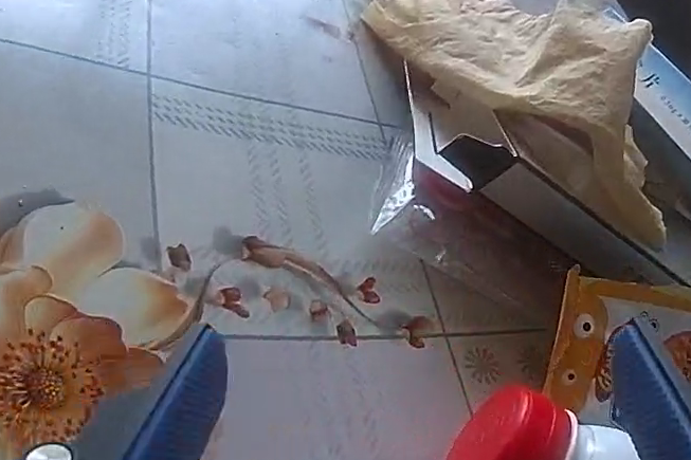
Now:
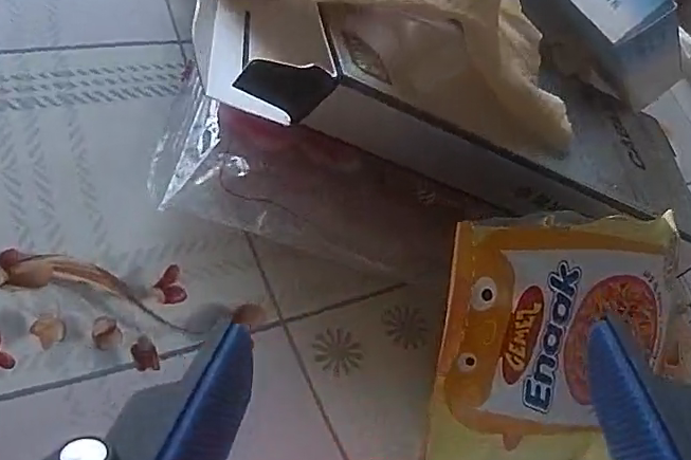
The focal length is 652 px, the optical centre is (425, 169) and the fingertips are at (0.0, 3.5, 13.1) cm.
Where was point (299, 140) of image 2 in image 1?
[474, 206]
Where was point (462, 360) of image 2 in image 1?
[565, 374]
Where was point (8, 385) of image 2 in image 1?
[243, 329]
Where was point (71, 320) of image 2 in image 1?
[295, 296]
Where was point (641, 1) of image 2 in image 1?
out of view
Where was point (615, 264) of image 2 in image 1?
[685, 322]
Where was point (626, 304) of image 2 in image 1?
out of view
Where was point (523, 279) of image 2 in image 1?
[614, 320]
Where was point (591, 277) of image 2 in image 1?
[666, 329]
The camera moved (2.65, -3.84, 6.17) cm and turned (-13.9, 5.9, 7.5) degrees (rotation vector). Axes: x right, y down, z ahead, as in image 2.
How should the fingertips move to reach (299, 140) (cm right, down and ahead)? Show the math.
In image 1: (474, 206)
Lens distortion: small
Corrected for the turn = (474, 206) rotated by (13.9, -5.9, -7.5) degrees = (401, 44)
Disparity in x = 401 - 299 = 102 px
Pixels from centre = 401 - 425 = -24 px
Depth = (focal length · move right - pixels from centre · move ahead) / disparity = (652 · 2.65 - (-24) · 6.17) / 102 = (1727.8 - (-148.08)) / 102 = 1875.88 / 102 = 18.4 cm
Right of the camera = (x - centre x) · depth / focal length = (299 - 425) · 18.4 / 652 = -3.6 cm
Down from the camera = (y - centre y) · depth / focal length = (140 - 169) · 18.4 / 652 = -0.8 cm
Offset = (right, down, depth) - fingertips = (-3.6, -0.8, 18.4) - (0.0, 3.5, 13.1) = (-3.6, -4.3, 5.3) cm
Between the fingers? no
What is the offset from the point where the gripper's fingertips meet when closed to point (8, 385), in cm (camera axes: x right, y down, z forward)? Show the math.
In image 1: (243, 329)
Lens distortion: too large to triangulate
Estimated depth ≈ 12.0 cm
Right of the camera ≈ -9.5 cm
Down from the camera ≈ 4.9 cm
Offset = (right, down, depth) - fingertips = (-9.5, 4.9, 12.0) - (0.0, 3.5, 13.1) = (-9.5, 1.4, -1.1) cm
Between the fingers? no
